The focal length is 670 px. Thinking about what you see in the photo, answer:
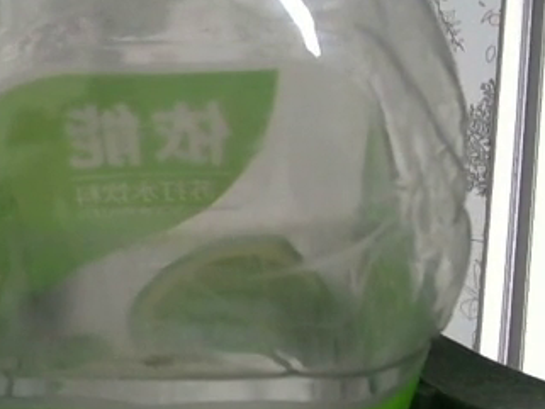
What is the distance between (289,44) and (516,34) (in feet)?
0.34

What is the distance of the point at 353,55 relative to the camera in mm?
327

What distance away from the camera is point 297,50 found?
32.4cm

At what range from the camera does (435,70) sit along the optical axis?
1.066ft

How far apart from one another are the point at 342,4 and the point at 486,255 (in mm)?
136

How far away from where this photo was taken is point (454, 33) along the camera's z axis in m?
0.33

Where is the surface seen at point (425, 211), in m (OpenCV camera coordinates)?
(0.069, 0.003, 0.322)

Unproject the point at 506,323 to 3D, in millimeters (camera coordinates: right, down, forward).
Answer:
(102, 52, 314)

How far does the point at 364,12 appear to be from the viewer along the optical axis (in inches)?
13.04

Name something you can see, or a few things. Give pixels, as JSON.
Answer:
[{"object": "bottle", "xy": [162, 282]}]

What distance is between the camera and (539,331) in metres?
0.31

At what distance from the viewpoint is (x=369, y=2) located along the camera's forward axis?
13.07 inches

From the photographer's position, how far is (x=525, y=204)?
1.046 feet
